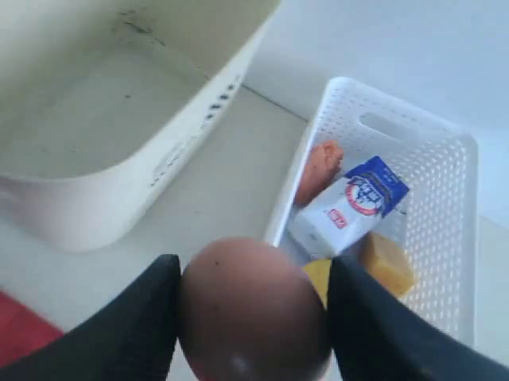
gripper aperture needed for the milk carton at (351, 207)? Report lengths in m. 0.050 m
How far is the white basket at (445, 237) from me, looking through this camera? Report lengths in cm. 32.1 cm
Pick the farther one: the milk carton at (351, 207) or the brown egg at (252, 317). The milk carton
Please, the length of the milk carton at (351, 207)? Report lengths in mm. 108 mm
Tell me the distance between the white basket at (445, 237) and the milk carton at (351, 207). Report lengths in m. 0.079 m
